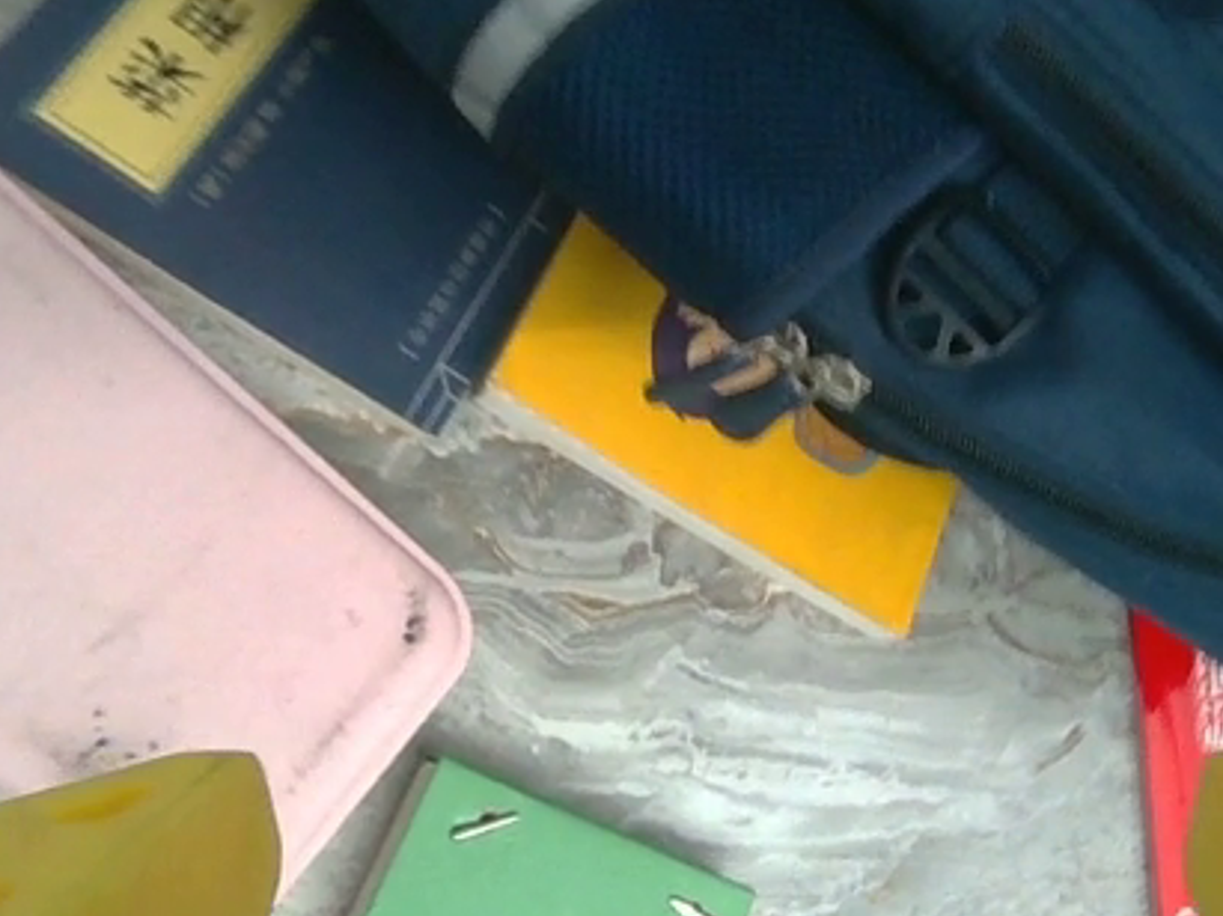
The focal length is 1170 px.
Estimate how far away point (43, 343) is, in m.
0.24
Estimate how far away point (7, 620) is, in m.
0.23
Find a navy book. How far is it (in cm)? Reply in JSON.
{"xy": [200, 96], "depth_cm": 28.1}
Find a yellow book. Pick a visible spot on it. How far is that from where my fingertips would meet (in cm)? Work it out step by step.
Where the fingertips would meet: pixel (730, 818), depth ~ 9.3 cm
Yellow book: pixel (840, 524), depth ~ 33.8 cm
Ahead = object depth - fingertip depth = 33.8 - 9.3 = 24.5 cm
Right of the fingertips ~ 3.5 cm
Down from the fingertips ~ 0.7 cm
Distance = sqrt(ahead**2 + right**2 + down**2) = sqrt(24.5**2 + 3.5**2 + 0.7**2) = 24.8 cm
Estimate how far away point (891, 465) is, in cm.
35.0
